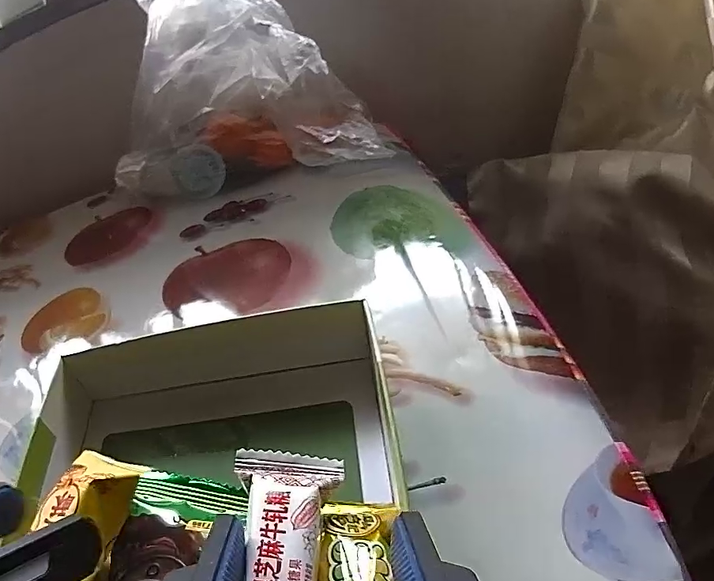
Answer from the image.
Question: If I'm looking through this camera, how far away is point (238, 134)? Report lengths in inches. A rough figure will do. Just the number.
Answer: 15

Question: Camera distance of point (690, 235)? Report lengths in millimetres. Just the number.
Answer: 385

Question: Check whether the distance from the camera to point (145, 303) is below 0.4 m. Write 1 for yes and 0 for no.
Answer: 1

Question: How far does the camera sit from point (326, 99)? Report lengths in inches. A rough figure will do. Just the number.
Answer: 13

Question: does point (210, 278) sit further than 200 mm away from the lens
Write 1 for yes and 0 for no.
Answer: 1

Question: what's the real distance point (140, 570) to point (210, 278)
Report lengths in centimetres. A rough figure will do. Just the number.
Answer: 20

